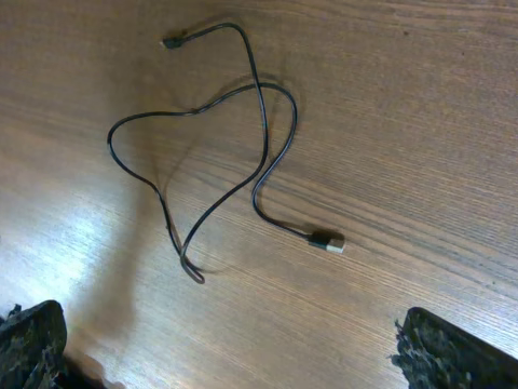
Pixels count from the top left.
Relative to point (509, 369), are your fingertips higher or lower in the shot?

higher

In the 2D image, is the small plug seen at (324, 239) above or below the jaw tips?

above

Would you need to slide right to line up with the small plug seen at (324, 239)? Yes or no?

yes

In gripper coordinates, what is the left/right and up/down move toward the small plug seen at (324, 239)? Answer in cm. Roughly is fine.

7 centimetres to the right / 9 centimetres down

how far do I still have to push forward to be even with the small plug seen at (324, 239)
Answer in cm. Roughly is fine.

roughly 18 centimetres

